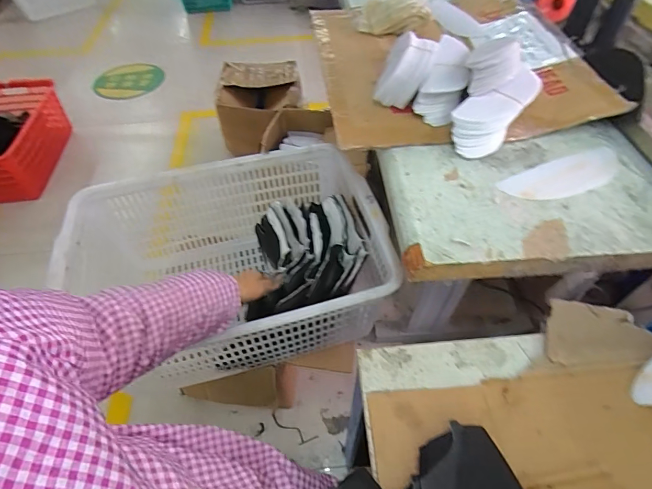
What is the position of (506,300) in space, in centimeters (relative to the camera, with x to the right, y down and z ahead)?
(58.0, 18.0, 122.8)

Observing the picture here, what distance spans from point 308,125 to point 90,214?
82.0 cm

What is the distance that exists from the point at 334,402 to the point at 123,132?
1.709m

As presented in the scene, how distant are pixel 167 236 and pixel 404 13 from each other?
2.428ft

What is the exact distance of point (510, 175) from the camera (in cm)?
58.0

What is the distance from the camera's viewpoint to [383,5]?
2.778 feet

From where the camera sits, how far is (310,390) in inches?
43.96

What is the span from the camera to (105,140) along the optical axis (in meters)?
1.956

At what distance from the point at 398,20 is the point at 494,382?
2.484ft

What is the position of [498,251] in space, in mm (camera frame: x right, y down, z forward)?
(221, 8, 491)

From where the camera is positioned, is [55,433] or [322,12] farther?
[322,12]

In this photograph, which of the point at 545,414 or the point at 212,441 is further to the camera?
the point at 212,441

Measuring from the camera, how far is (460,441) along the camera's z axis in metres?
0.357

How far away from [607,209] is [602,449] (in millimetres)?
320

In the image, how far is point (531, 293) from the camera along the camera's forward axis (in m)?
1.181

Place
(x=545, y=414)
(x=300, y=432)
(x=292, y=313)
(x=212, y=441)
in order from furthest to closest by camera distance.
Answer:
(x=300, y=432)
(x=292, y=313)
(x=212, y=441)
(x=545, y=414)

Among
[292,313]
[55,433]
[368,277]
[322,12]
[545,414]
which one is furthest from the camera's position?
[322,12]

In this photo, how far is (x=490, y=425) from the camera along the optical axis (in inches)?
16.08

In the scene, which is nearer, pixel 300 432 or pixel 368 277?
pixel 368 277

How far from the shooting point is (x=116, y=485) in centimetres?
21.1

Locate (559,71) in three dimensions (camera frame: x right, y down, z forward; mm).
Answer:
(440, -326, 720)

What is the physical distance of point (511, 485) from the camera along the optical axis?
334mm

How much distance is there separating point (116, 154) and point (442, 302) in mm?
1745
